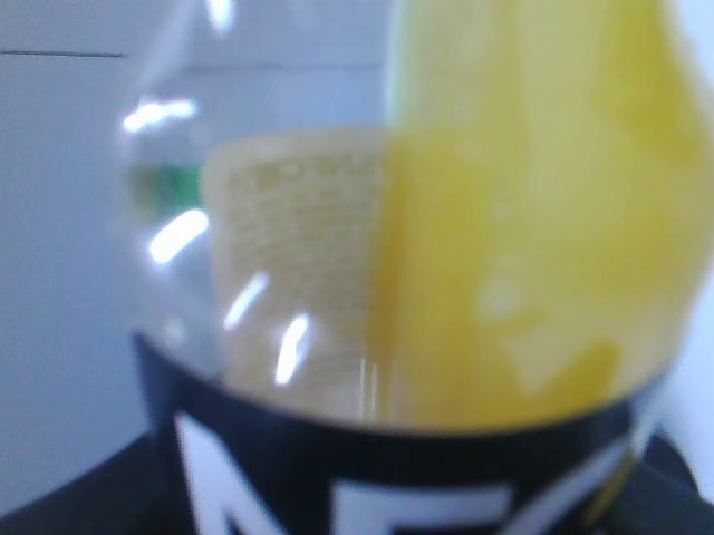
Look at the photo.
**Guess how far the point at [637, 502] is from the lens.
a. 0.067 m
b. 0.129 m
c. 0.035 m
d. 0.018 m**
a

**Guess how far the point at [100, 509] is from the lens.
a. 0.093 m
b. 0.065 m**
b

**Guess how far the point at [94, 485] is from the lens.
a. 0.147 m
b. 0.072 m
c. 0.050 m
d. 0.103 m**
b

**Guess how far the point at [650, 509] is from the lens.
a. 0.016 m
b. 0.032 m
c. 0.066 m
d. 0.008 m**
c

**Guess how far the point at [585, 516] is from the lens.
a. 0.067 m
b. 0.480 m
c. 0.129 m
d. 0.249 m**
a

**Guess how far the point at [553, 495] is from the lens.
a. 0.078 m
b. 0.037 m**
a

